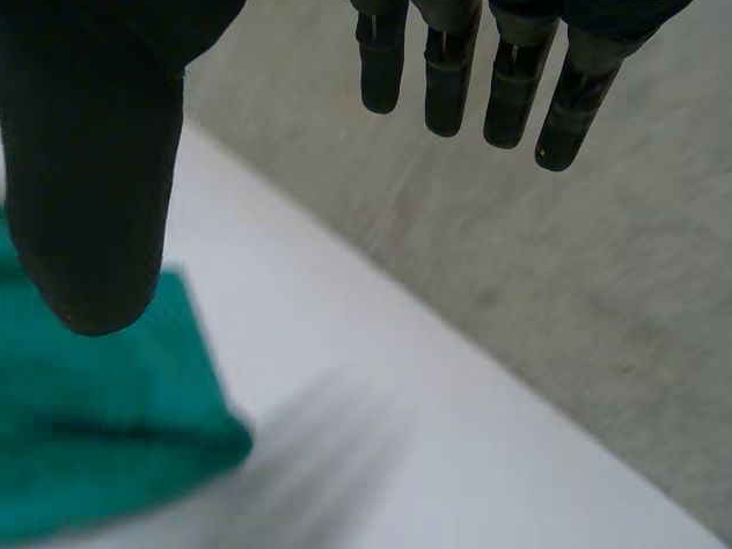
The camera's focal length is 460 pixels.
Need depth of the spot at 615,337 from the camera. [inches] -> Its depth is about 23.9 inches.
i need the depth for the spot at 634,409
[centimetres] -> Somewhere near 61.1 centimetres.
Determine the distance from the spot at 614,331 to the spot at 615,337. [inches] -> Straight line: 0.3 inches.
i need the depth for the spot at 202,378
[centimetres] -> Somewhere near 35.6 centimetres.
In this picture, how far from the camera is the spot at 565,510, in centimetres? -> The spot at 565,510 sits about 45.4 centimetres away.
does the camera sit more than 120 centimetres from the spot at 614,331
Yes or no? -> no
